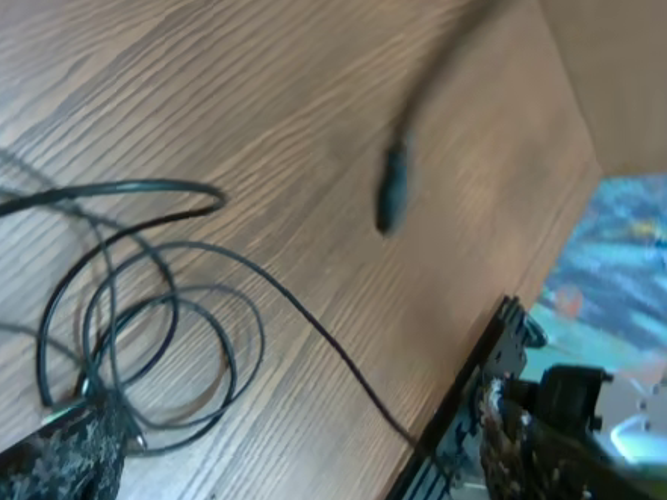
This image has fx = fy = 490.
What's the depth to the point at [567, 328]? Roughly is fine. 124 cm
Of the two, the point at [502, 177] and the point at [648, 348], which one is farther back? the point at [648, 348]
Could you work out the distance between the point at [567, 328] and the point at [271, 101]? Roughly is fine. 108 cm
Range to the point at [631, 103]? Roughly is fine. 81 cm
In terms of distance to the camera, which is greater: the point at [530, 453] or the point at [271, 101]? the point at [271, 101]
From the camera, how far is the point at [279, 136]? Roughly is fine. 45 cm
